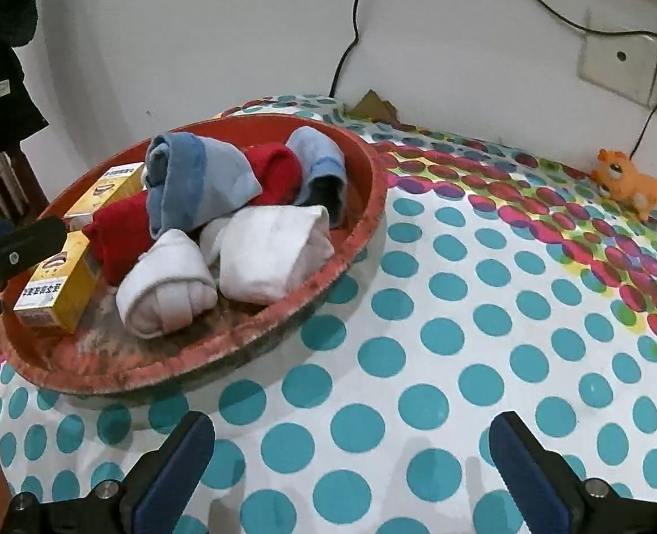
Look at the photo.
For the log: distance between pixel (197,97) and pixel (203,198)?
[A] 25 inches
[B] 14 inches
[B] 14 inches
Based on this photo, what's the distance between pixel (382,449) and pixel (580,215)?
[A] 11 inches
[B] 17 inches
[A] 11 inches
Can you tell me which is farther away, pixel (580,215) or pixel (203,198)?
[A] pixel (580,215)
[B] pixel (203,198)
[A] pixel (580,215)
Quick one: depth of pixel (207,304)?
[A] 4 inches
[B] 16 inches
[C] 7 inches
[C] 7 inches
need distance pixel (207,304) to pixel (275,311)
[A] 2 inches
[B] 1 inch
[A] 2 inches
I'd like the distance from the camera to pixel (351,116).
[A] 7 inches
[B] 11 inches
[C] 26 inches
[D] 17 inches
[D] 17 inches
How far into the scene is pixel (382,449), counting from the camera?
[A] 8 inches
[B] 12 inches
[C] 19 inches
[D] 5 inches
[D] 5 inches
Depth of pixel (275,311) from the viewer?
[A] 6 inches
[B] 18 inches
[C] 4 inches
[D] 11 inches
[A] 6 inches
